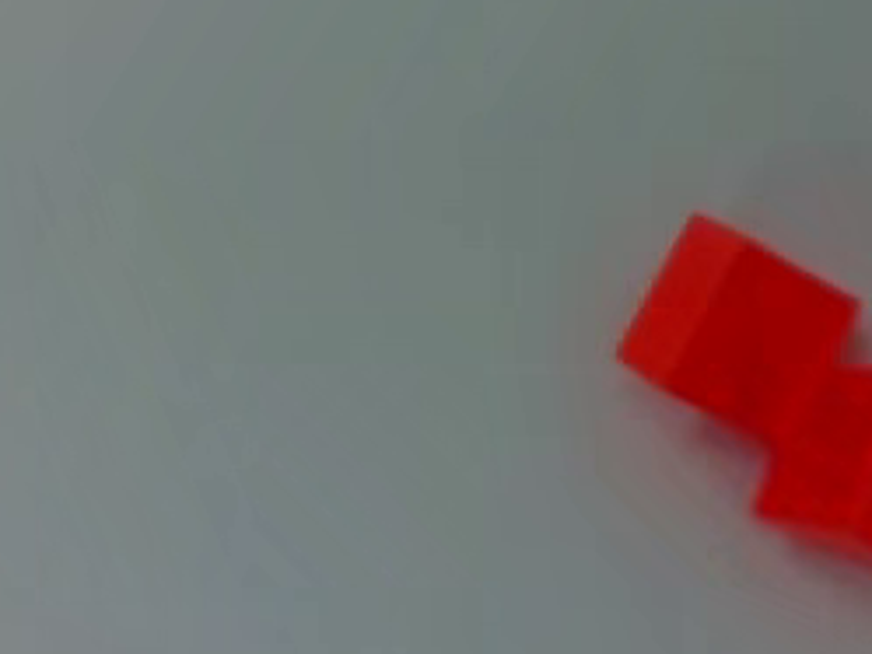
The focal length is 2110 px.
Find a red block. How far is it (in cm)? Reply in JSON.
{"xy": [737, 333], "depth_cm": 19.4}
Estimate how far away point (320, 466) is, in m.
0.208
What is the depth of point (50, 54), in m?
0.219
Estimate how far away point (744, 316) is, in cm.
19.4
